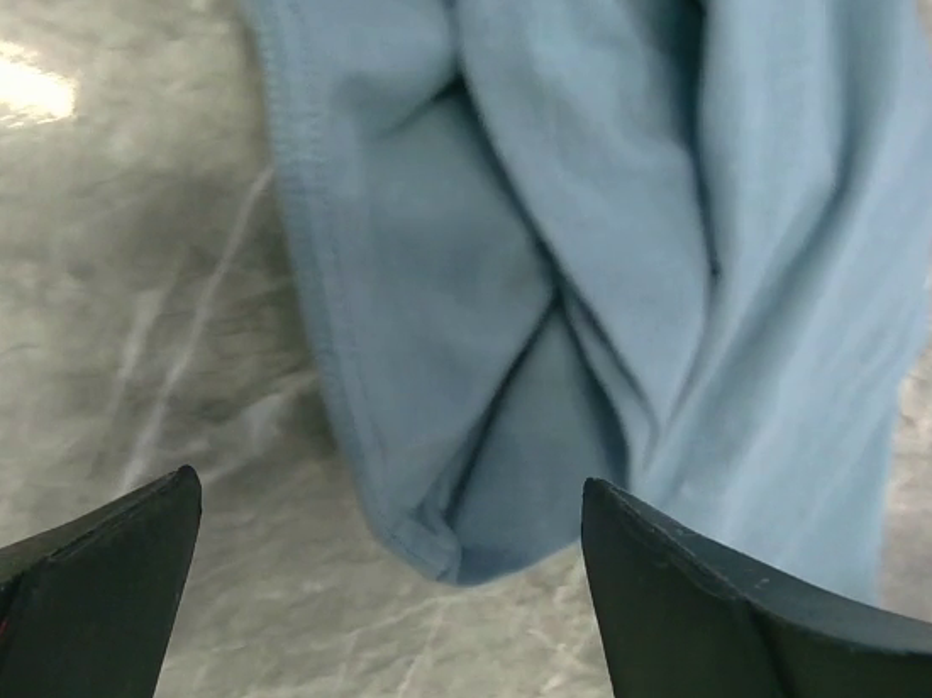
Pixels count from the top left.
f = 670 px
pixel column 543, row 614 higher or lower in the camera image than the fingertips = lower
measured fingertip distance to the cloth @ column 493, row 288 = 71 mm
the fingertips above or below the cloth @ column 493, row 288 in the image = below
